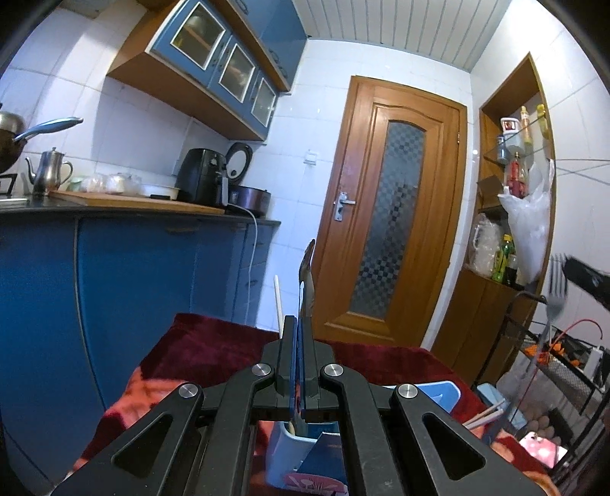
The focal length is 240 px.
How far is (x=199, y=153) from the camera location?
3.162 ft

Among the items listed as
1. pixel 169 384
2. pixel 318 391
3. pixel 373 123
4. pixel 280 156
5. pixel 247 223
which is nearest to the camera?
pixel 318 391

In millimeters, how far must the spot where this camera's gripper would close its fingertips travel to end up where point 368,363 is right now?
358

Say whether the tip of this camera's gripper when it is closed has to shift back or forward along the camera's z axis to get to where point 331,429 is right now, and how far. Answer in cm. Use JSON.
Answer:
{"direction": "forward", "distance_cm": 5.1}

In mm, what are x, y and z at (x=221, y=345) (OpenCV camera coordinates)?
(-135, 146, 372)

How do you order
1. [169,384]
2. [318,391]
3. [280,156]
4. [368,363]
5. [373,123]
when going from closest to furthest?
[318,391]
[169,384]
[368,363]
[373,123]
[280,156]

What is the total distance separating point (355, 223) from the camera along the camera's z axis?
1391 millimetres

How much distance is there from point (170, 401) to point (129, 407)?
9.38 inches

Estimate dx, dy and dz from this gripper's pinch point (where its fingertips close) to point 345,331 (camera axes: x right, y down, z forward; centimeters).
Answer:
(29.3, 42.0, 133.6)

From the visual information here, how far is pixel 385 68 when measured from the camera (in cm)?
119.8

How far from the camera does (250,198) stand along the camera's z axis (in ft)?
4.24

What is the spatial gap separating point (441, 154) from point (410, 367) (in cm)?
138.6

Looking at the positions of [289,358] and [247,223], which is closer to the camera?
[289,358]

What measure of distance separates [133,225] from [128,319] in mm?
267

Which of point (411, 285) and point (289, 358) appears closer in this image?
point (289, 358)

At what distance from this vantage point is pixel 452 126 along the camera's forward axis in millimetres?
1155

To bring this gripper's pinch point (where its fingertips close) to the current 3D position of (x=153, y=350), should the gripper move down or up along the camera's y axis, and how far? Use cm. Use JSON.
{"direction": "down", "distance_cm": 10.8}

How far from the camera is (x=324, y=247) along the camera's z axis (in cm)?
144.9

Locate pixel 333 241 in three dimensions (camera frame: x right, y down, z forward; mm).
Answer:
(201, -121, 1433)

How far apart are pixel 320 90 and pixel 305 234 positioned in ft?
3.45

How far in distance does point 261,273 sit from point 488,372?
4.396ft

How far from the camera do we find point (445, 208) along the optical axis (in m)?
1.25

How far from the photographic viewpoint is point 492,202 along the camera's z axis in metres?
0.93

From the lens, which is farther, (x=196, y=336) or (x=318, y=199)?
(x=318, y=199)

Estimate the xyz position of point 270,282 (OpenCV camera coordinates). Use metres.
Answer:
(-0.196, 0.141, 1.576)

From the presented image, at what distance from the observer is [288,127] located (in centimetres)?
142.4

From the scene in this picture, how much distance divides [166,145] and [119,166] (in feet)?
1.05
